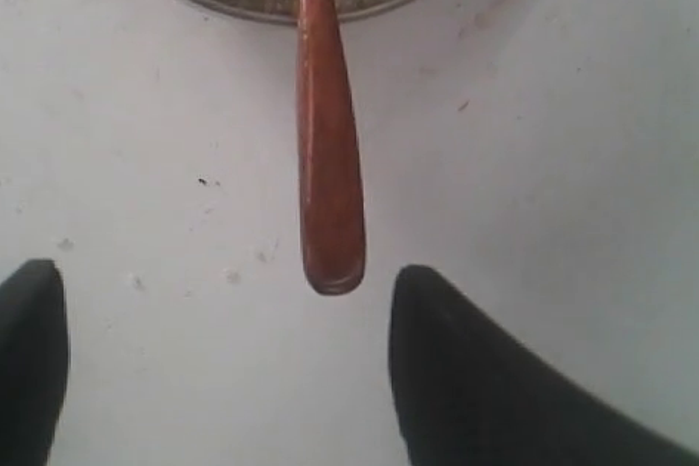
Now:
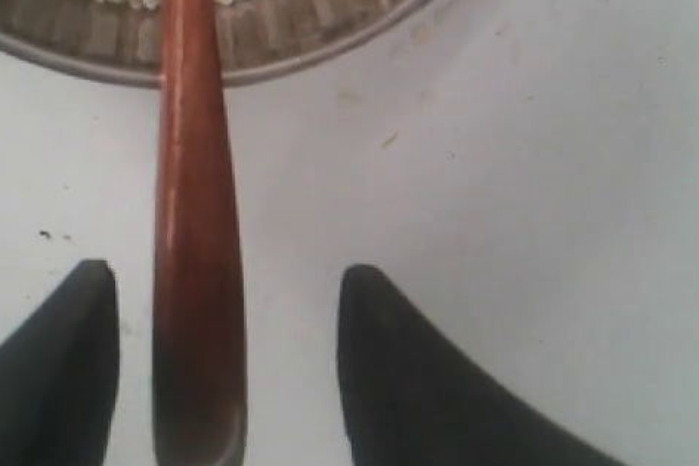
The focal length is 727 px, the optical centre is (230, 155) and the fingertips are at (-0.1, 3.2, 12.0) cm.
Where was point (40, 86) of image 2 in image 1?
[204, 62]
